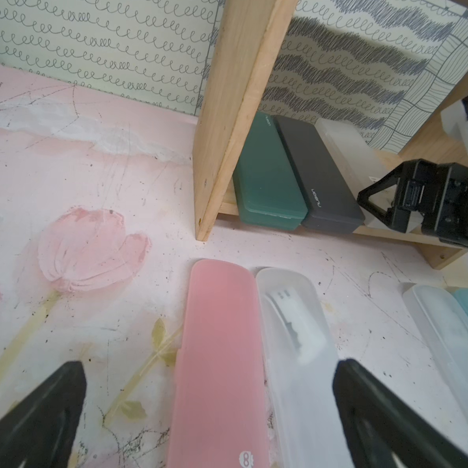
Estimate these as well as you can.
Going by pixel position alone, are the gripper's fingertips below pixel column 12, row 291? Yes.
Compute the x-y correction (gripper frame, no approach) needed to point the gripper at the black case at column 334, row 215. Right 5.3 inches, down 1.3 inches.
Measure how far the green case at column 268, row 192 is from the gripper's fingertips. 8.3 inches.
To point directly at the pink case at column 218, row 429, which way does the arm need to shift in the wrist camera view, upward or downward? Down.
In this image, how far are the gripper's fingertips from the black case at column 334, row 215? 9.4 inches.
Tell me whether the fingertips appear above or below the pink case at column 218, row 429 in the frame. Above.
